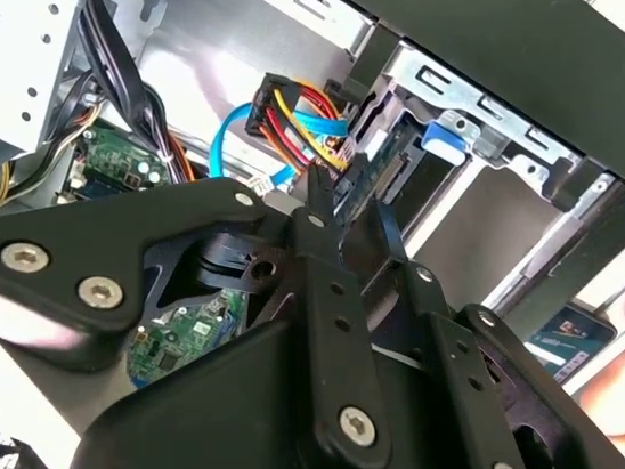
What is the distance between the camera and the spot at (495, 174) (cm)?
27.3 cm
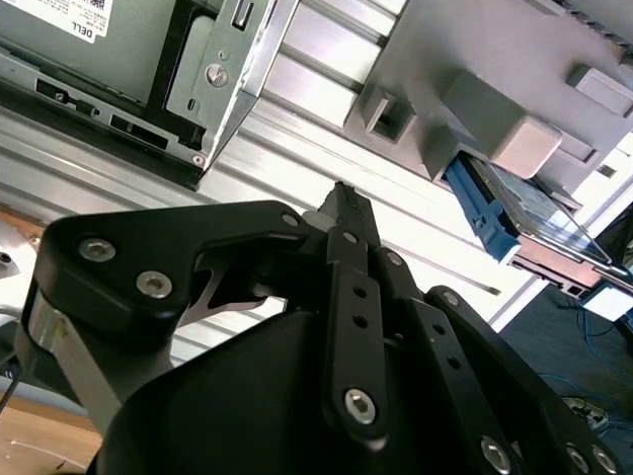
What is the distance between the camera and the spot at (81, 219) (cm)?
8.0 cm
